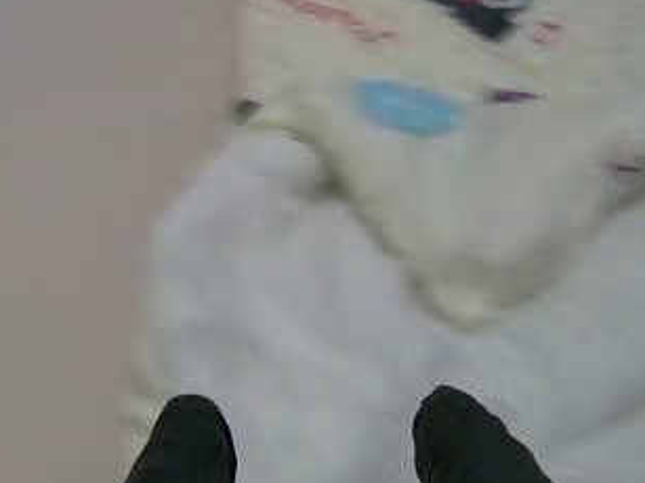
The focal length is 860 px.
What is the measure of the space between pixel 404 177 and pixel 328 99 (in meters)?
0.079

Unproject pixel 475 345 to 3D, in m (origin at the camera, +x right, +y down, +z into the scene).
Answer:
(0.090, 0.062, 0.512)

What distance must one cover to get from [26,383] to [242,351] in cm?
16.9

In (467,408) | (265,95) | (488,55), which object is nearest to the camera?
(467,408)

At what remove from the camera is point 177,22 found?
2.831ft

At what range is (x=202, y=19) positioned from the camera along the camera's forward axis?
2.851 feet

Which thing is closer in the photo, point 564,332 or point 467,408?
point 467,408

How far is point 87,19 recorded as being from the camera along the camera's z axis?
855 millimetres

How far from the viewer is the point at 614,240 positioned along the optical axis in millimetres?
592

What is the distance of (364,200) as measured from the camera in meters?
0.549

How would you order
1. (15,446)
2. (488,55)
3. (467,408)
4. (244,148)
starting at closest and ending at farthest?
(467,408), (15,446), (244,148), (488,55)

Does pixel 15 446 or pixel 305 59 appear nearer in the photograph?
pixel 15 446

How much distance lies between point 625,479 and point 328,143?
26.9 centimetres

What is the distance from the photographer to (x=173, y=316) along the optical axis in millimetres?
442

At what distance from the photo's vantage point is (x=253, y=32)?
2.677 ft

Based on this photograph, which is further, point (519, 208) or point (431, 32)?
point (431, 32)

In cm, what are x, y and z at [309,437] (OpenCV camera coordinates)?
(-0.7, 10.2, 44.3)

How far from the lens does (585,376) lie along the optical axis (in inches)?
20.34

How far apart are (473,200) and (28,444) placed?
310mm

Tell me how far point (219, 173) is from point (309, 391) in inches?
6.30

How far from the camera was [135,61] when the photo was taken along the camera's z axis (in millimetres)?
811

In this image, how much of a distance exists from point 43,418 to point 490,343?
276 mm

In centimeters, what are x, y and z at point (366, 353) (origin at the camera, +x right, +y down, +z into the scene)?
(2.5, 6.3, 48.4)
